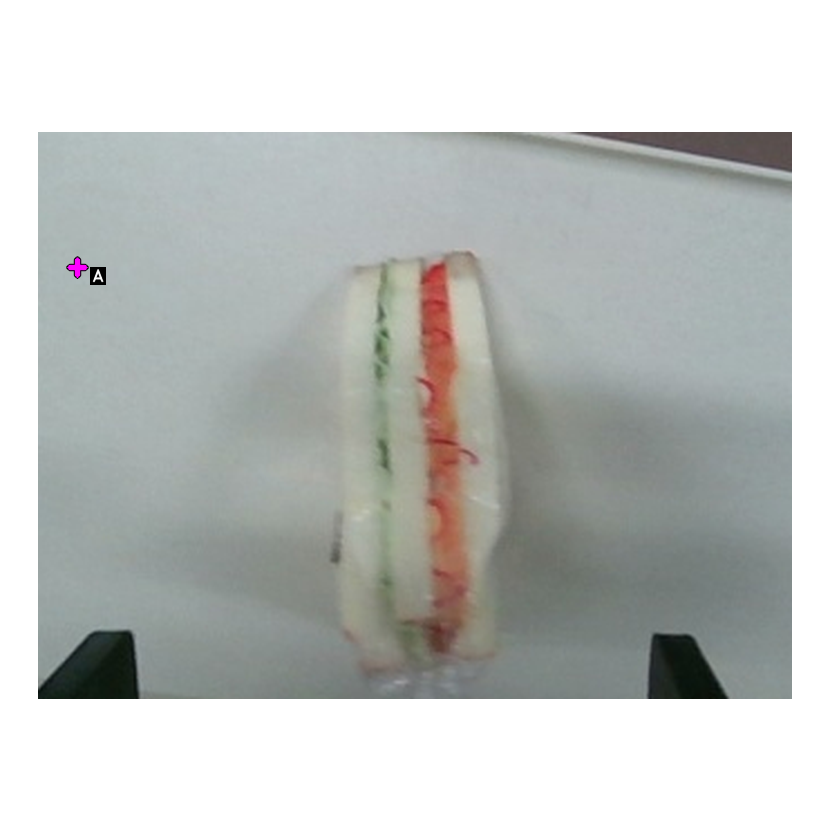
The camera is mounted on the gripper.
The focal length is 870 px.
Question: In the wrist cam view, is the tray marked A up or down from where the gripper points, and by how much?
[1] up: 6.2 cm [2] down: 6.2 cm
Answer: 1

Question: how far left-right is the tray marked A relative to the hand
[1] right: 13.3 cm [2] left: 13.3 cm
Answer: 2

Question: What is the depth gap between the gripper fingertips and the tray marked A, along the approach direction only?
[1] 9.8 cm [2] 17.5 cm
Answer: 2

